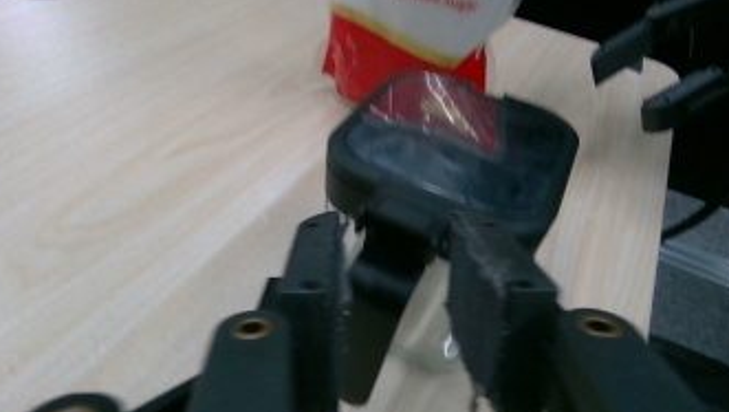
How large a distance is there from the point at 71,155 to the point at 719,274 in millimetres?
1467

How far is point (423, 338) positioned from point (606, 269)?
12.1cm

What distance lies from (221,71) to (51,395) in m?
0.241

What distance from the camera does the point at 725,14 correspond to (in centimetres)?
29.1

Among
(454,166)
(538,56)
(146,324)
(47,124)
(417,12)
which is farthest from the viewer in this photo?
(538,56)

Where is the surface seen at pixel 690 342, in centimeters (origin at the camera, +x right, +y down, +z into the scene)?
(73.5, 30.8, 106.7)

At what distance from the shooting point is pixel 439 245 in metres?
0.111

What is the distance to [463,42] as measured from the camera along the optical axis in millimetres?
264

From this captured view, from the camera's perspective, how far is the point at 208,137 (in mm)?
287

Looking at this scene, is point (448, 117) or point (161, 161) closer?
point (448, 117)

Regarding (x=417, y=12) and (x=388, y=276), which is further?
(x=417, y=12)

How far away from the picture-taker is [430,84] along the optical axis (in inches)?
6.65

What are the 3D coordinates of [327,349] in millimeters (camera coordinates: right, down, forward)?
(-6, 23, 77)

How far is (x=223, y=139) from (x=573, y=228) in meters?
0.210

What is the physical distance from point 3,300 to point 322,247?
0.175 meters

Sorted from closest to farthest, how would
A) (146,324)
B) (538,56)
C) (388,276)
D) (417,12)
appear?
1. (388,276)
2. (146,324)
3. (417,12)
4. (538,56)

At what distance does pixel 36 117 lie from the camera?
11.03 inches

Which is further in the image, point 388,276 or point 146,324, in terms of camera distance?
point 146,324

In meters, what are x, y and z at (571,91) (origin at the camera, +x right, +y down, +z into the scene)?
(0.168, -0.093, 0.390)

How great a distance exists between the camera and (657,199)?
0.984 feet

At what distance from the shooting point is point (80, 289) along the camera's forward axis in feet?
0.658

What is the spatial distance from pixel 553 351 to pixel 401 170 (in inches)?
2.76

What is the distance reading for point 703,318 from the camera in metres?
1.122
